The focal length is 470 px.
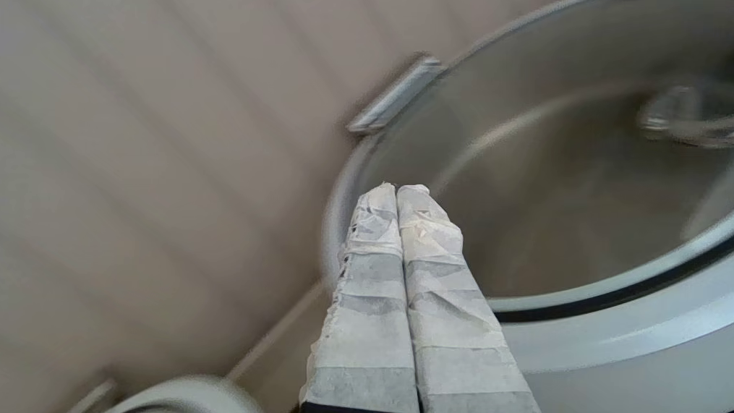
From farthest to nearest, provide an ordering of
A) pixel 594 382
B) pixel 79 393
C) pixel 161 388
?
pixel 79 393, pixel 161 388, pixel 594 382

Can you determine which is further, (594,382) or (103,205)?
(103,205)

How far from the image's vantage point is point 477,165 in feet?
1.464

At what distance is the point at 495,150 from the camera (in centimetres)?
44.6

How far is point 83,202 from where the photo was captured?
1.296 feet

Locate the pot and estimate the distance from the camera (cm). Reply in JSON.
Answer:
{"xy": [652, 368], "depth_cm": 20.3}

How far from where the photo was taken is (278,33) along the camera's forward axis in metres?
0.439

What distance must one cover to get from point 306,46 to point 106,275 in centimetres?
28.2

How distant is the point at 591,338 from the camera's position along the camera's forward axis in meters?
0.199

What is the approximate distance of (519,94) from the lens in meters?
0.432

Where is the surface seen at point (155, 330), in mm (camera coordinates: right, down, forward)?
(-210, 122, 456)

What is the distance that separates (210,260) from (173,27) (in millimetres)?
215

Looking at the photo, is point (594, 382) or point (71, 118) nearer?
point (594, 382)

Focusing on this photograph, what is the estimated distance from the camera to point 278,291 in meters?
0.514

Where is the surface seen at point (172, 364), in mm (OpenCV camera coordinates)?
(-201, 164, 475)

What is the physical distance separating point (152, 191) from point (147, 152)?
36 millimetres

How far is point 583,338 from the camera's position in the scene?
201mm

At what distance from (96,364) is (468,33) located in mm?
517
